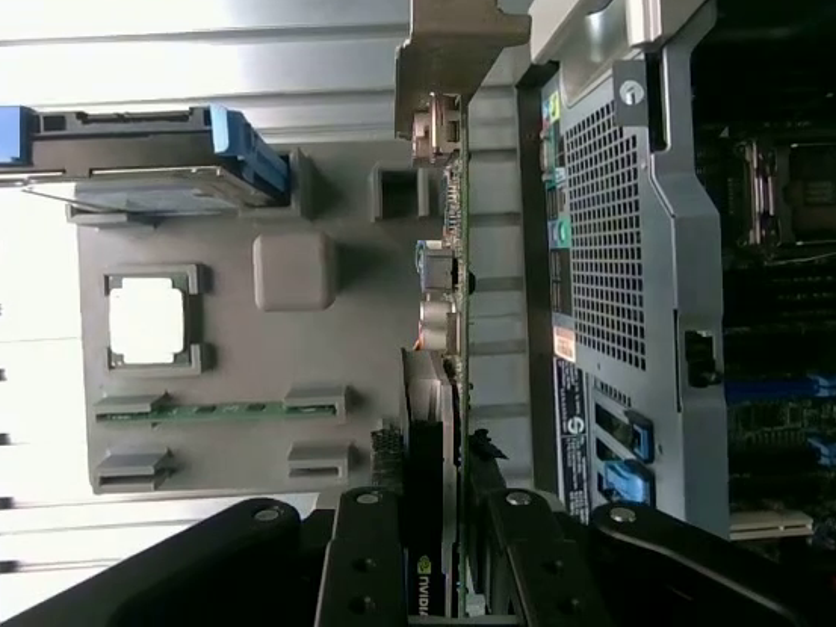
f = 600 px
I need the width of the grey block at (294, 263). In cm, please.
3.0 cm

How far does the camera sit from the grey block at (294, 263)? In cm, please.
22.1 cm

